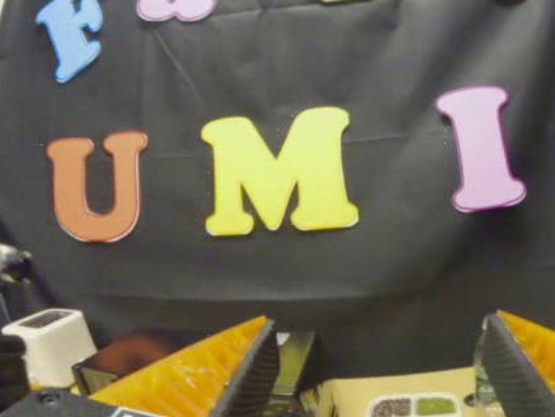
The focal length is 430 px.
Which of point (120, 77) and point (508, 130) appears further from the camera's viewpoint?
point (120, 77)

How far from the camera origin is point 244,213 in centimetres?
96.1

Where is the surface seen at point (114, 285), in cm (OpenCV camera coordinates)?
(-41.3, 22.5, 98.2)

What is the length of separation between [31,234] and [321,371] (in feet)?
2.637

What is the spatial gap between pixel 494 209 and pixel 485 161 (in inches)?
4.90

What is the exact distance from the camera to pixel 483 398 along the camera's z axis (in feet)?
1.808

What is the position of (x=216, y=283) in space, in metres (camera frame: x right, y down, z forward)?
(-0.148, 0.199, 0.968)

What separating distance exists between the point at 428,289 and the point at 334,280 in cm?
21.0

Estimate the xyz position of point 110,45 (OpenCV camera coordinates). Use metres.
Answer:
(-0.487, -0.483, 1.019)

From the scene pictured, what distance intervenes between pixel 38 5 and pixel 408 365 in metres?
1.495

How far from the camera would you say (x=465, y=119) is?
836mm

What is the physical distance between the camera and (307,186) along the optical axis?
36.60 inches

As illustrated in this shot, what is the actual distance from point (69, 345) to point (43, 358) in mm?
91

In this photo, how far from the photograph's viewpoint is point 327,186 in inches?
36.22

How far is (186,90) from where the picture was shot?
0.990 meters

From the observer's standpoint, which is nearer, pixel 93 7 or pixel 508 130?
pixel 508 130

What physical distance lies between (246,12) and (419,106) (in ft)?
1.670

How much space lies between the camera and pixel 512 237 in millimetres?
825

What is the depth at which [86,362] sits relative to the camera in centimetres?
57.7

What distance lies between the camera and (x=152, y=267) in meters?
0.982
